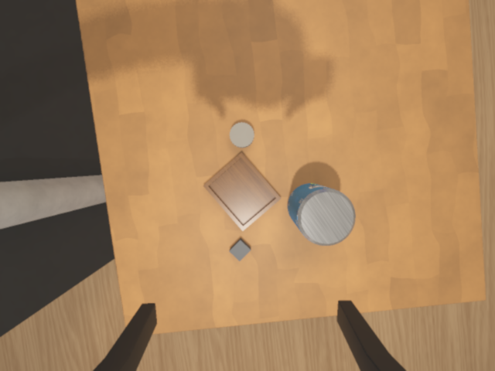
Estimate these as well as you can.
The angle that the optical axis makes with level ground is 86 deg.
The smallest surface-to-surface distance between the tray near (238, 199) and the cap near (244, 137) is 7 millimeters.
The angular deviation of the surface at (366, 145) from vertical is 90 deg.
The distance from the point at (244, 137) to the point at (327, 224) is 182 millimeters.
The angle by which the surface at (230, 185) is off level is 0 deg.
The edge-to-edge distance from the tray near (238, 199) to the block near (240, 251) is 14 millimeters.
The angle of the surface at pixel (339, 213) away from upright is 90 deg.
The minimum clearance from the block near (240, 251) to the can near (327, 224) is 82 millimeters.
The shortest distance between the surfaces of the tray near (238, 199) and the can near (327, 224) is 12 millimeters.
